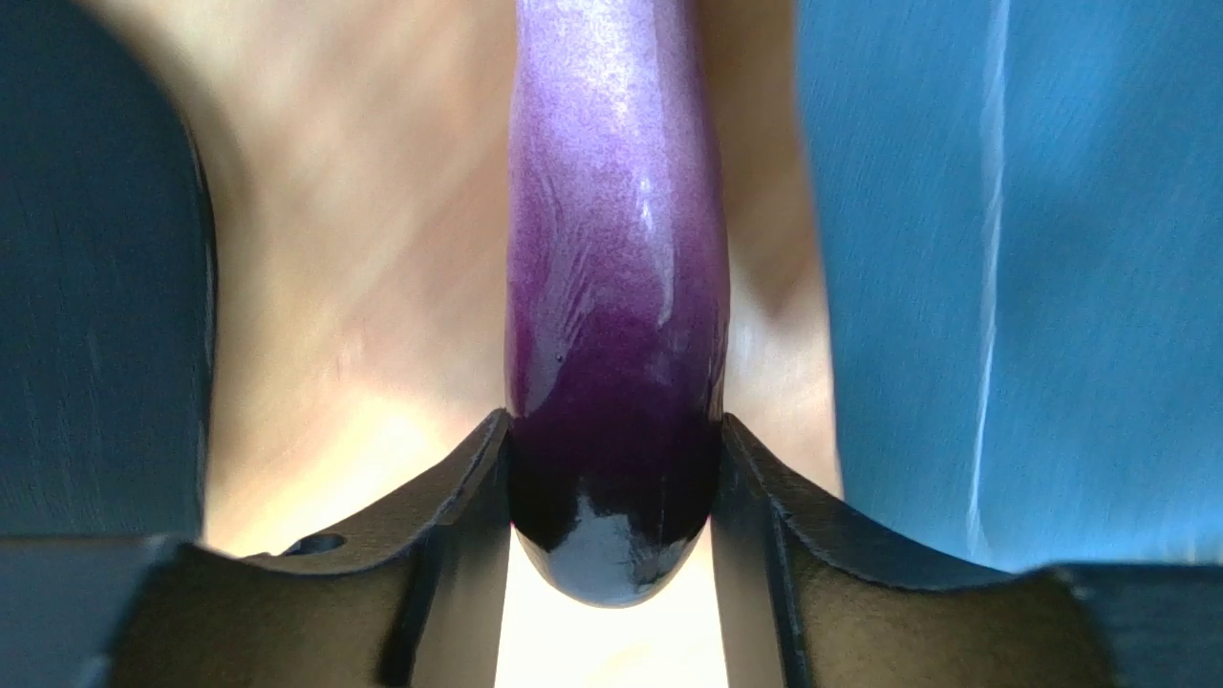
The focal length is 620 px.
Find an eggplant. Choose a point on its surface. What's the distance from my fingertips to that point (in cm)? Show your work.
Where the fingertips would meet: pixel (616, 429), depth ≈ 14.9 cm
Eggplant: pixel (617, 299), depth ≈ 10.7 cm
Forward = object depth − fingertip depth = 10.7 − 14.9 = -4.2 cm
Right of the fingertips ≈ 0.0 cm
Down from the fingertips ≈ -2.8 cm
Distance = √(forward² + right² + down²) = √((-4.2)² + 0.0² + (-2.8)²) = 5.0 cm
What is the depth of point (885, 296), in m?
0.14
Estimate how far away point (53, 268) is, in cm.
11.2
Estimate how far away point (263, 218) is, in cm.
13.3
